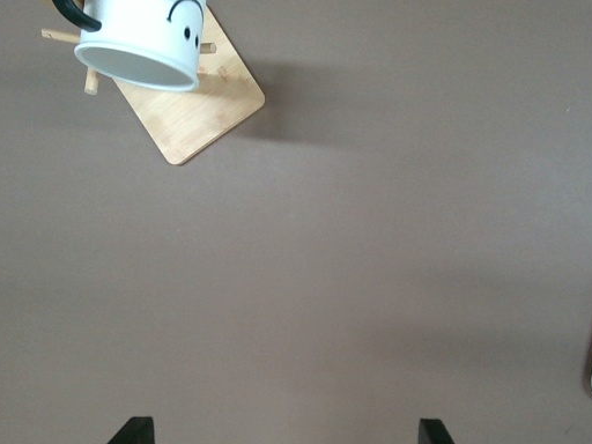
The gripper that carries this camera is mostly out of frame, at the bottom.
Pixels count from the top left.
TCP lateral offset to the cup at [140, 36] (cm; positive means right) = -11.3
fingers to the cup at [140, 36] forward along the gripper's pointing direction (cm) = 16.9
